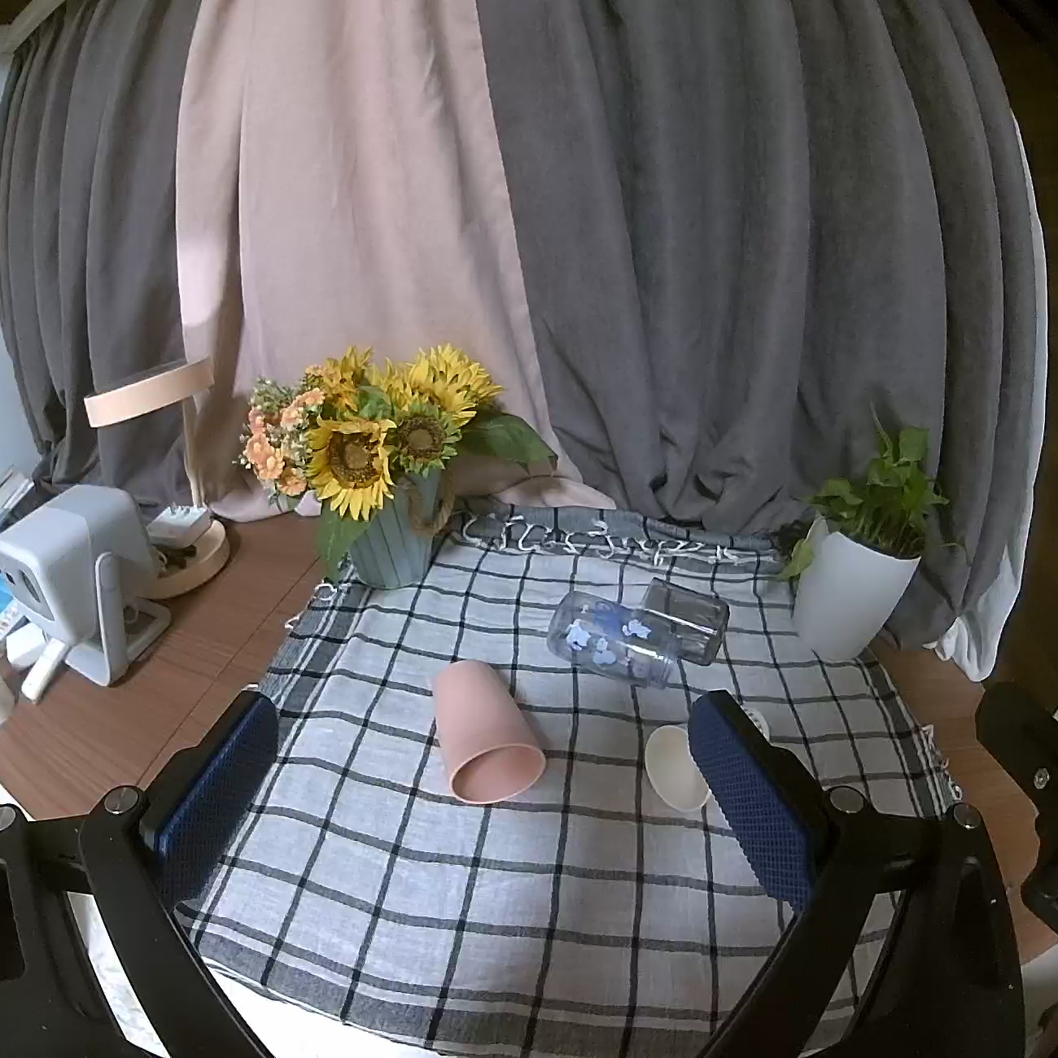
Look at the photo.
If this camera image were flipped horizontally twice, which side of the sunflower vase at (x=400, y=538) would the white potted plant at (x=851, y=587) be on: right or left?
Options: left | right
right
Which way should I push the sunflower vase at (x=400, y=538) to get it farther from the lamp at (x=152, y=394): left or right, from the camera's view?
Options: left | right
right
In photo terms, if a rope tied to the lamp at (x=152, y=394) is pulled leftwards, does the lamp at (x=152, y=394) move toward the centre or away from the centre?
Options: away from the centre | toward the centre
away from the centre
Assuming grippers parked at each side edge of the image and the closer one picks things up, will the left gripper pick up the white potted plant at (x=851, y=587)?
Options: no | yes
no
